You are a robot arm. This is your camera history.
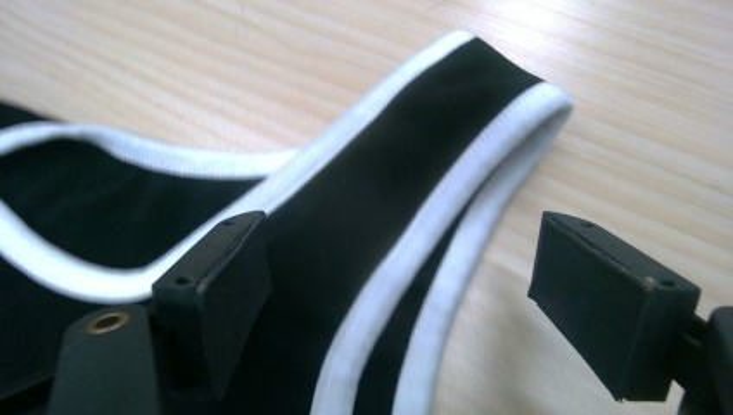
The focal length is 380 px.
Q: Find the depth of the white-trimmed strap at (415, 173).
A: Close to 12.9 cm.
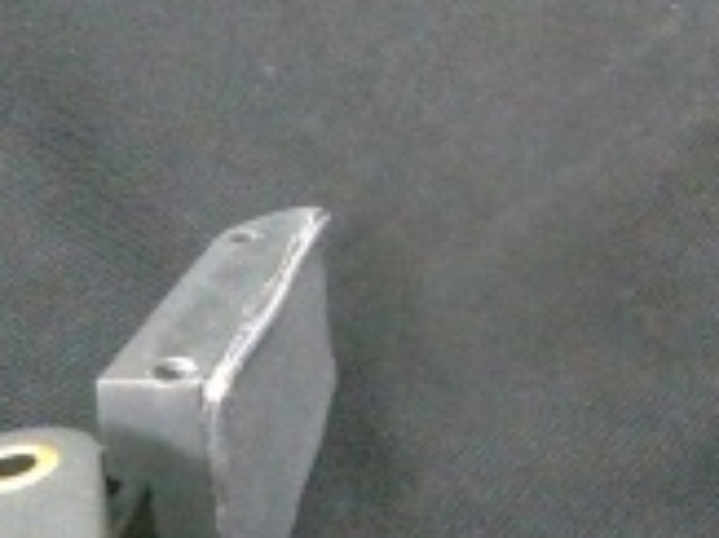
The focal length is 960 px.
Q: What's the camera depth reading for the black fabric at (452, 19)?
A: Roughly 16.4 cm.
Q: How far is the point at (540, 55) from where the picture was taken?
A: Estimated at 15.8 cm.
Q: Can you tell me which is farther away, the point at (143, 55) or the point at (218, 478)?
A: The point at (143, 55), by depth.
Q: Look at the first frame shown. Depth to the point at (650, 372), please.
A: The camera is 6.6 cm from the point at (650, 372).
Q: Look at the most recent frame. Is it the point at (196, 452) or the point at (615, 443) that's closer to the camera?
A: The point at (196, 452) sits closer.
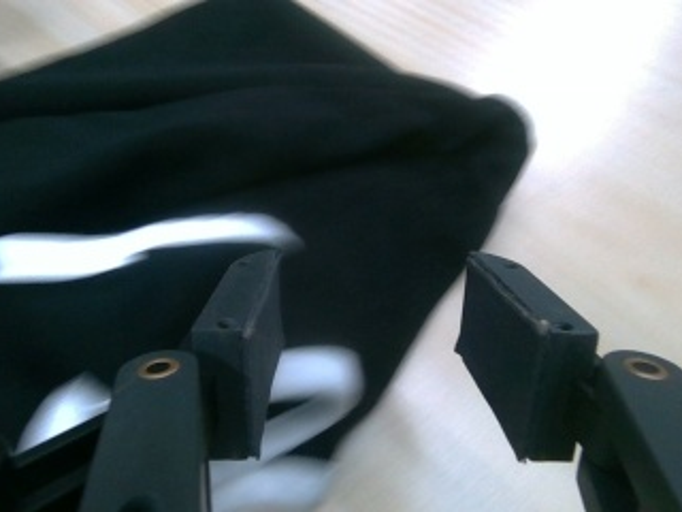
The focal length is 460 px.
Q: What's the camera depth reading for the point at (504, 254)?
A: I'd say 17.6 cm.
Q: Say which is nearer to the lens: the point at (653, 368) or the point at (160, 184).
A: The point at (653, 368), by the look of it.
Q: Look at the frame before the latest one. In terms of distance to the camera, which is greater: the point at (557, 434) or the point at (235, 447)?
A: The point at (557, 434) is deeper.
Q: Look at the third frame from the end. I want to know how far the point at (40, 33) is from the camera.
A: About 18.9 cm.
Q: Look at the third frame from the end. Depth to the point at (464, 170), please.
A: Estimated at 13.3 cm.
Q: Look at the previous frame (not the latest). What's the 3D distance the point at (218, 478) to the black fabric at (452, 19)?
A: The distance is about 11.0 cm.
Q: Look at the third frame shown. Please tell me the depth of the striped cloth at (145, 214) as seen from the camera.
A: Somewhere near 17.9 cm.
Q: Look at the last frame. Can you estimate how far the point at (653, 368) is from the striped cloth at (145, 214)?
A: Somewhere around 16.8 cm.
